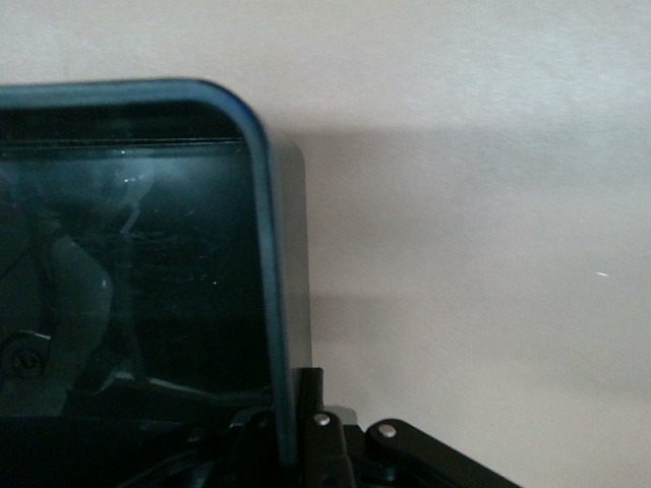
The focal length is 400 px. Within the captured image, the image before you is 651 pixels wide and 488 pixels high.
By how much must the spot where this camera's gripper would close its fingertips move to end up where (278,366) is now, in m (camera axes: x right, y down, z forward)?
(-0.001, -0.031, -0.069)

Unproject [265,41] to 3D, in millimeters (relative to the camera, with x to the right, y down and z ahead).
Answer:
(-28, -92, 176)

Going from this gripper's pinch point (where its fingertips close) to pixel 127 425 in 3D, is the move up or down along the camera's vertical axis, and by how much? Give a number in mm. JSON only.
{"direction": "down", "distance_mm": 33}

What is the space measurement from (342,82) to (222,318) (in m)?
0.122

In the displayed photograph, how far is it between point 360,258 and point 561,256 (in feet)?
0.319

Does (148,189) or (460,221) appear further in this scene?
(460,221)

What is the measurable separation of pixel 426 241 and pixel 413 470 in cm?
11.8

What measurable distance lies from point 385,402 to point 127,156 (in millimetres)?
183

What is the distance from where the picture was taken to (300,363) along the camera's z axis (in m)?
0.126

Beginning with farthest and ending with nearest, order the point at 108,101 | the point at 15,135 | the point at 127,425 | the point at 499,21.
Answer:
the point at 127,425 → the point at 499,21 → the point at 15,135 → the point at 108,101

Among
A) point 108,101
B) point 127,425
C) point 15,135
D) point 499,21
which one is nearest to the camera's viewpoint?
point 108,101

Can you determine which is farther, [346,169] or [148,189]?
[346,169]

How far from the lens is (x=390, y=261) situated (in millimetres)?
200

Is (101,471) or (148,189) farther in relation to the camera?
(148,189)

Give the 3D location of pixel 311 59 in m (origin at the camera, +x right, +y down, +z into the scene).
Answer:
(-0.007, -0.084, 0.176)

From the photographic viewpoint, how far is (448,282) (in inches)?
7.86

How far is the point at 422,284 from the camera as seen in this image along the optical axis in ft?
0.661

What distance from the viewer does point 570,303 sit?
7.69 inches

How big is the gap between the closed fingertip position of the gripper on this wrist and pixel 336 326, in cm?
5.4

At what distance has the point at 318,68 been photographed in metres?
0.177

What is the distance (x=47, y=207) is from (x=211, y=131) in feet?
0.312

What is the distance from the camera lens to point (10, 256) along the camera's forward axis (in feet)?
0.589

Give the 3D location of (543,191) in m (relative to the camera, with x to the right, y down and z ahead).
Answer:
(0.100, -0.025, 0.181)

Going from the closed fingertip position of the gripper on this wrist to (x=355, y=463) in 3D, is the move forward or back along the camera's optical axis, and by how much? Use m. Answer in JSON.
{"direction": "back", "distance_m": 0.057}

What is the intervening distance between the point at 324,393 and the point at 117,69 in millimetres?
199

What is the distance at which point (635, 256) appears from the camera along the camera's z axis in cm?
18.5

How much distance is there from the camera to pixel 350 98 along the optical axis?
179mm
